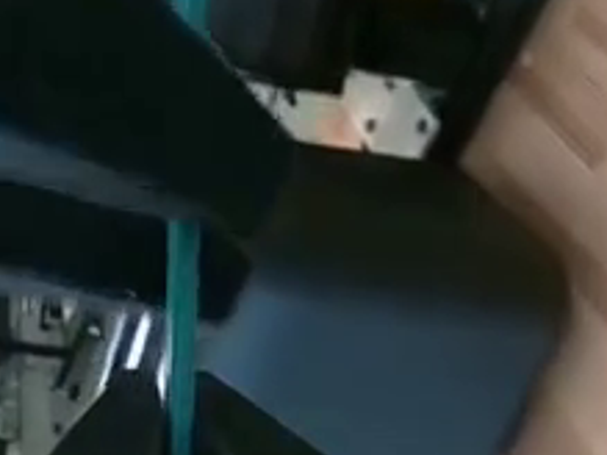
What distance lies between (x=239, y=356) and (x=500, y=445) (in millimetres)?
146

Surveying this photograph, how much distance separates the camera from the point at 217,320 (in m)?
0.13

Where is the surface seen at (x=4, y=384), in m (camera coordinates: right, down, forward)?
(-1.650, 0.873, 4.758)

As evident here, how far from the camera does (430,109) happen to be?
0.55 meters

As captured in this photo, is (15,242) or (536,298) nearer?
(15,242)

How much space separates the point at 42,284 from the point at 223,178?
0.154ft

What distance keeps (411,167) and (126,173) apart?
42.7cm

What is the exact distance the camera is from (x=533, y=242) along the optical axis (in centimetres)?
47.0

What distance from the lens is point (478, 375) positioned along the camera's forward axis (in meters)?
0.44

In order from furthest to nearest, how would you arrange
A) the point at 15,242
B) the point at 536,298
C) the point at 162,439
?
the point at 536,298
the point at 15,242
the point at 162,439

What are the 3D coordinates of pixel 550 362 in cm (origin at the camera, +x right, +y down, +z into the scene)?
(11.1, 6.4, 45.8)

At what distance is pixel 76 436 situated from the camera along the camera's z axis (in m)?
0.08

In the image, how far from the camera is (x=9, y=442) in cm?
524.9

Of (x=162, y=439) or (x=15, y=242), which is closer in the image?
(x=162, y=439)

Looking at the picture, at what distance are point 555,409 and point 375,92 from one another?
242mm

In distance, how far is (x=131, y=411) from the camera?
89mm

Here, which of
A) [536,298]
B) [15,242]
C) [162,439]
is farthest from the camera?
[536,298]

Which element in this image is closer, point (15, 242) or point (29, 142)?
point (29, 142)

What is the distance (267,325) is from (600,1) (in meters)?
0.23

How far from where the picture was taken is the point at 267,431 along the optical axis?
8.7 cm

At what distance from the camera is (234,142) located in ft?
0.32

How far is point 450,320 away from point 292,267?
7.8cm

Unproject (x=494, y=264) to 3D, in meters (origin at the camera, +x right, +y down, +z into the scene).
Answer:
(0.083, 0.018, 0.441)
